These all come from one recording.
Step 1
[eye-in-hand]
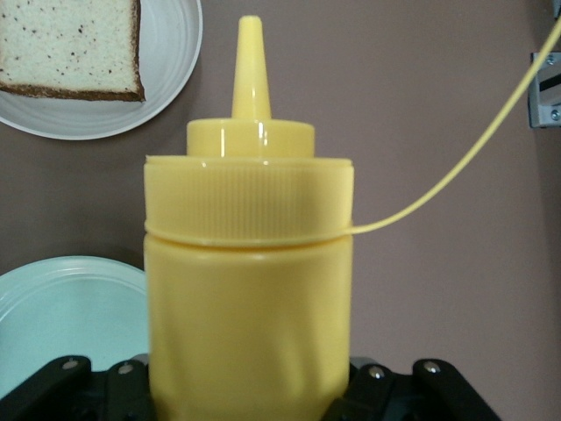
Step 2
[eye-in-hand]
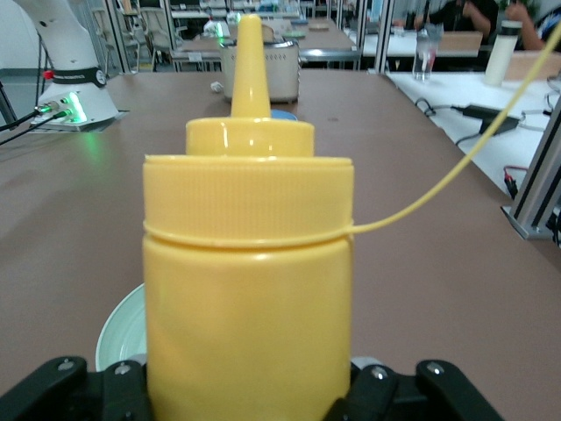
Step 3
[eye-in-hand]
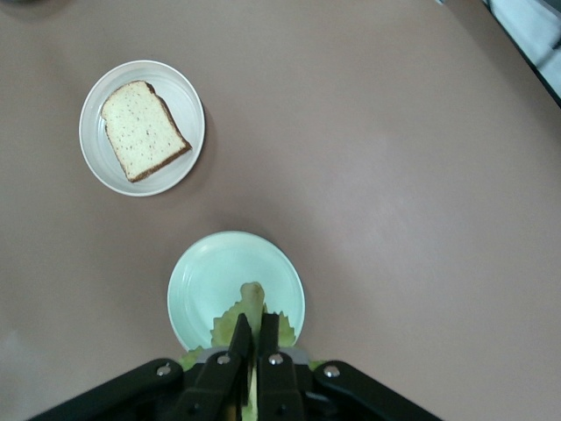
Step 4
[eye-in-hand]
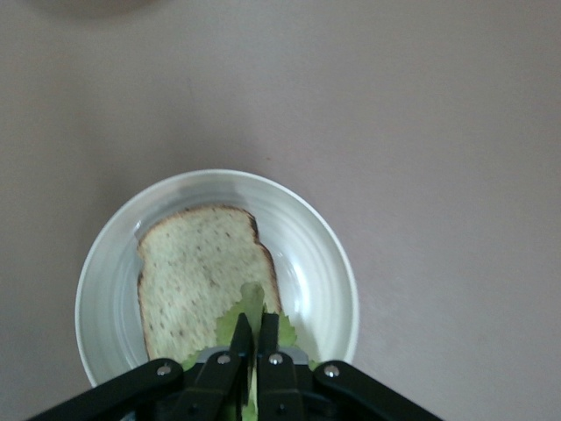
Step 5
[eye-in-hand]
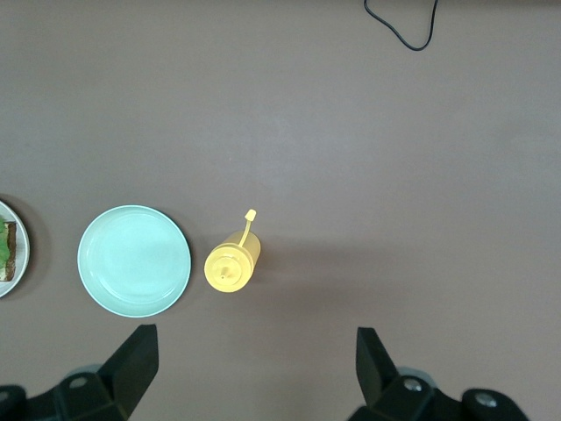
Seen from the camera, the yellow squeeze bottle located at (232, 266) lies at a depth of 43.5 cm.
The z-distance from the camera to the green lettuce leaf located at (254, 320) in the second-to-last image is 14.8 cm.
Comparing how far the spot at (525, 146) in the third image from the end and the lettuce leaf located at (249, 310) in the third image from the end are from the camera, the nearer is the lettuce leaf located at (249, 310) in the third image from the end.
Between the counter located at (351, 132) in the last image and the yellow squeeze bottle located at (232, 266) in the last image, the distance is 31.7 cm.
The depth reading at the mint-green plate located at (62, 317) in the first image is 26.9 cm.
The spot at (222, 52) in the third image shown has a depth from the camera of 50.2 cm.
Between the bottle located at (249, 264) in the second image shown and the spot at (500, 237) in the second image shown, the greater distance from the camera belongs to the spot at (500, 237) in the second image shown.
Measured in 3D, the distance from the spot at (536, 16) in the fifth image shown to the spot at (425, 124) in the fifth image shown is 25.6 cm.
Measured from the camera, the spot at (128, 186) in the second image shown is 66.9 cm away.
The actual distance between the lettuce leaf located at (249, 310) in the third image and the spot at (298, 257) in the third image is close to 33.2 cm.
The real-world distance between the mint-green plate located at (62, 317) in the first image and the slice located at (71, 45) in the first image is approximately 21.9 cm.
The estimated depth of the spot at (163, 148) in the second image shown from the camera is 82.4 cm.
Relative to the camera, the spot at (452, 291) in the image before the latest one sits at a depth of 26.1 cm.
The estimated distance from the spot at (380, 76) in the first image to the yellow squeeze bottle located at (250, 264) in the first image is 32.2 cm.
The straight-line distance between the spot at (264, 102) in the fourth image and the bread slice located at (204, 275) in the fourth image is 14.5 cm.
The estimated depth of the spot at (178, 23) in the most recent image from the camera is 57.9 cm.
